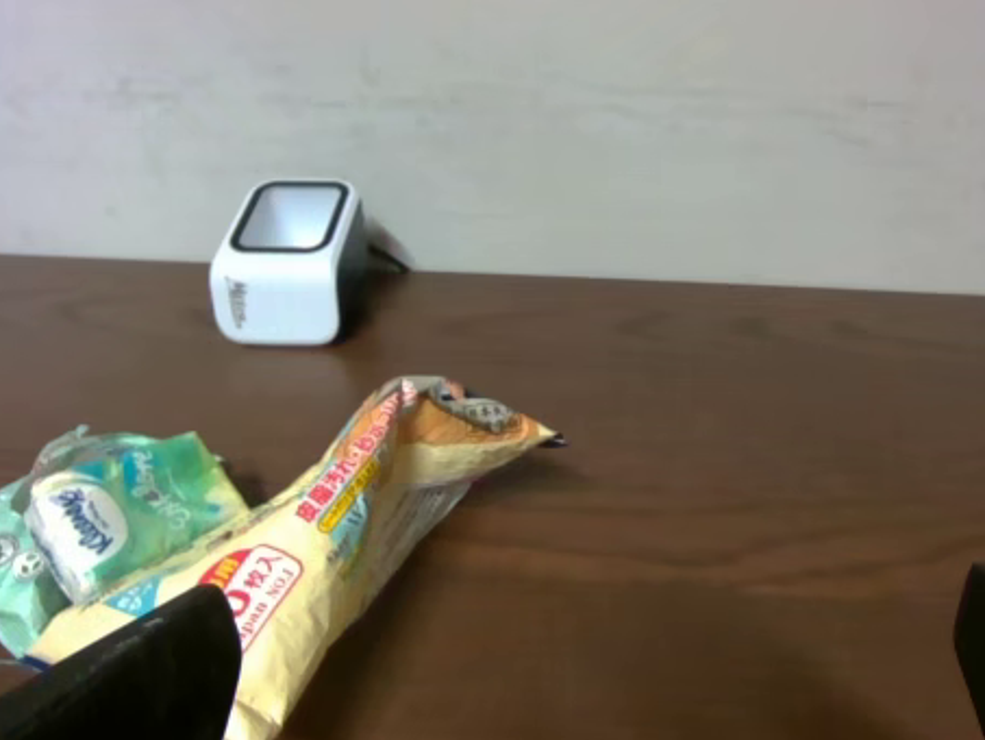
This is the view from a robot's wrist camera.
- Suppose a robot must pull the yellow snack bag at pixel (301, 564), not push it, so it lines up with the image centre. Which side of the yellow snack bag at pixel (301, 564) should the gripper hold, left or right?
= right
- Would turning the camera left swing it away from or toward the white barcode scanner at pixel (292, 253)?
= toward
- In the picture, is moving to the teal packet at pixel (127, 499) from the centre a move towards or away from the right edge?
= away from
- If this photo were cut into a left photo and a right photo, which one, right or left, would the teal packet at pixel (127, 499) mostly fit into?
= left
